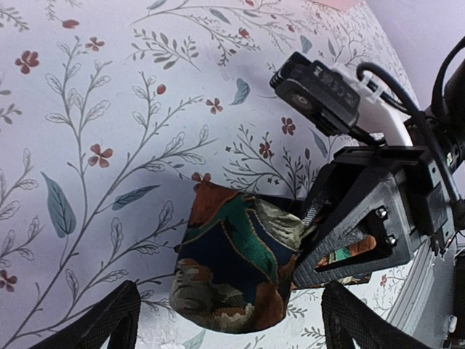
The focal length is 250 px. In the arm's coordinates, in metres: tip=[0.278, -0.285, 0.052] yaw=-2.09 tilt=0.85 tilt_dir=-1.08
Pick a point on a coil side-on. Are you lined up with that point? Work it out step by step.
Coil side-on: at (232, 262)
Spot straight below the gripper: (231, 296)
Error right in the picture ≈ 0.001 m
Error up in the picture ≈ 0.014 m
Picture right, in the arm's axes = (cos(yaw), sin(yaw)) = (cos(-2.09), sin(-2.09)) = (-0.496, -0.868)
Picture up, in the arm's axes = (-sin(yaw), cos(yaw)) = (0.868, -0.496)
Move = error right * picture right + error up * picture up = 0.001 * (-0.496, -0.868) + 0.014 * (0.868, -0.496) = (0.012, -0.008) m
New position = tip + move = (0.278, -0.285) + (0.012, -0.008) = (0.290, -0.293) m
Length of the move = sqrt(0.012^2 + (-0.008)^2) = 0.014 m
Lined up (within 0.02 m)? 0.014 < 0.02, so yes
